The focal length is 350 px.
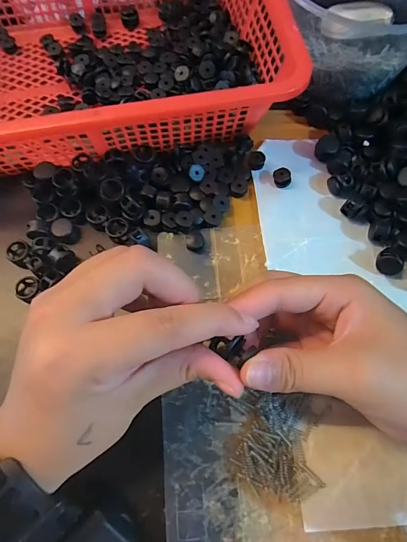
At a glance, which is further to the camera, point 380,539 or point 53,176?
point 53,176

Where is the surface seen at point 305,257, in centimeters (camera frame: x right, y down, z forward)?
(7.5, -1.0, 25.9)

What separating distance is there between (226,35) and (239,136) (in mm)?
91

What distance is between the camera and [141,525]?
20.2 cm

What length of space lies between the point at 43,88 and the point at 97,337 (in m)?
0.277

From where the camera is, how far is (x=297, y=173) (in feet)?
0.926

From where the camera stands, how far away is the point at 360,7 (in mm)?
298

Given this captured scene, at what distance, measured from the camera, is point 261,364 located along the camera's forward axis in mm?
160

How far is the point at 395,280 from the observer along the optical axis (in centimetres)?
25.2

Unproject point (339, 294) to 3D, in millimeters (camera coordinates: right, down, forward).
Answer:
(68, 12, 178)

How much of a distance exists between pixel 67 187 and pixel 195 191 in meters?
0.096

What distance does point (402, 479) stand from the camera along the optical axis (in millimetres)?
208

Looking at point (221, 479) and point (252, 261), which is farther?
point (252, 261)

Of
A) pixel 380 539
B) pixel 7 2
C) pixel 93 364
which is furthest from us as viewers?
pixel 7 2

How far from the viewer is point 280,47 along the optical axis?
25.1cm

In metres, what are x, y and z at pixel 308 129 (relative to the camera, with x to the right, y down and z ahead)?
(0.090, -0.122, 0.304)

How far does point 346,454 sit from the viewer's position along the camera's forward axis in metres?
0.213

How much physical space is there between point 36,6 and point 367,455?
18.01 inches

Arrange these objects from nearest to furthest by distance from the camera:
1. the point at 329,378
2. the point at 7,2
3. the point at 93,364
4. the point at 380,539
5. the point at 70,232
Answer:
the point at 93,364 → the point at 329,378 → the point at 380,539 → the point at 70,232 → the point at 7,2

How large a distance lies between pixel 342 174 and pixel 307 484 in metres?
0.211

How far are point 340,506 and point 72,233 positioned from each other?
247 millimetres

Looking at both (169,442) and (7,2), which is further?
(7,2)

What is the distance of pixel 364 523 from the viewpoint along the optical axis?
0.201 meters
